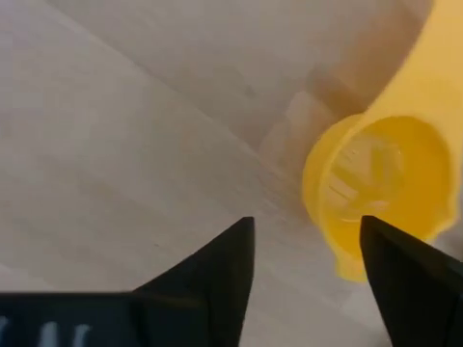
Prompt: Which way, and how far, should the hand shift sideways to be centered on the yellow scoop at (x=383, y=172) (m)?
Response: From here, 0.035 m right.

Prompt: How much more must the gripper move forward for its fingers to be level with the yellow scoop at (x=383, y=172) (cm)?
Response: Something like 2.9 cm.

